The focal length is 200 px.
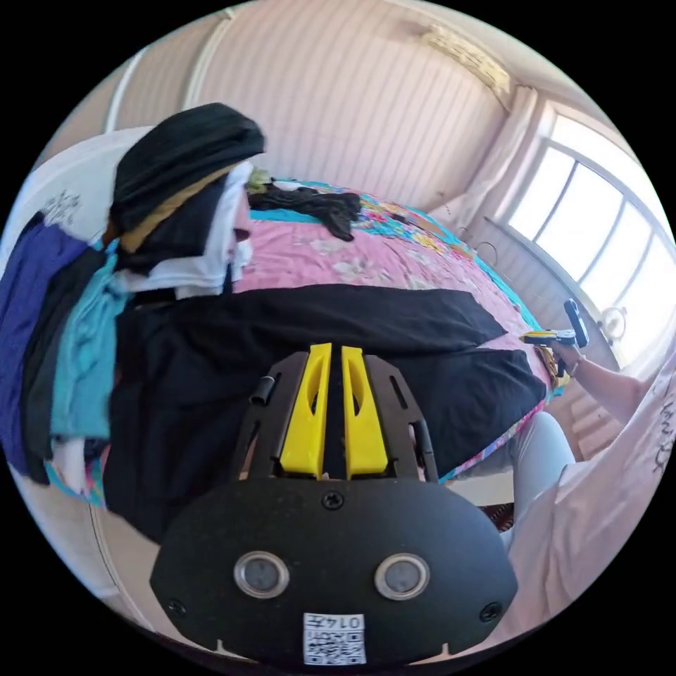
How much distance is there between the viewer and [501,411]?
1.337ft

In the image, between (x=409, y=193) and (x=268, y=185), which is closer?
(x=268, y=185)

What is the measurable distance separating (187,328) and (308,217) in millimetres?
802

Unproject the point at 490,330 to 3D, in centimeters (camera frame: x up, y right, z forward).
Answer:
(5.8, 57.5, 62.6)

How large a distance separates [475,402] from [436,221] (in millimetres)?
2307

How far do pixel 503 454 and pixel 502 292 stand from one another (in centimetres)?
102.0

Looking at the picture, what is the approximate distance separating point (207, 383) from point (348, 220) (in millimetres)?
927

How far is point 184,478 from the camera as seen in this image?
0.576 ft

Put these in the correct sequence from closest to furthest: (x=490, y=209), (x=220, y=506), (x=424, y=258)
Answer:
(x=220, y=506)
(x=424, y=258)
(x=490, y=209)

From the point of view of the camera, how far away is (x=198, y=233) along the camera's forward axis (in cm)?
26.0

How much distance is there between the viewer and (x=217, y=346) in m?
0.294

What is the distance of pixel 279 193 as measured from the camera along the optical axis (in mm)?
887

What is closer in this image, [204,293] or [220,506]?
[220,506]

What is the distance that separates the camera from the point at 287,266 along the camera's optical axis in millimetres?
520

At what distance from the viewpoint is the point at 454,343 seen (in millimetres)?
492

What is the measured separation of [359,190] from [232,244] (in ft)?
6.651

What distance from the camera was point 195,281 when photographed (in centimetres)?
30.3

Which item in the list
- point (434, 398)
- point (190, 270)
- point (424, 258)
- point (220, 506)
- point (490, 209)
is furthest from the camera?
point (490, 209)

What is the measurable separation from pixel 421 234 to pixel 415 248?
1.298ft

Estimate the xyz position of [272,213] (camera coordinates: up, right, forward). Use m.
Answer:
(0.618, -0.311, 0.779)

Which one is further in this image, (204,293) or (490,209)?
(490,209)

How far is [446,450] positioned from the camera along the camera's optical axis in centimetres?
33.1

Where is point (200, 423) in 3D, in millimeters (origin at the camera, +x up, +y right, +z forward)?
(-106, -189, 219)
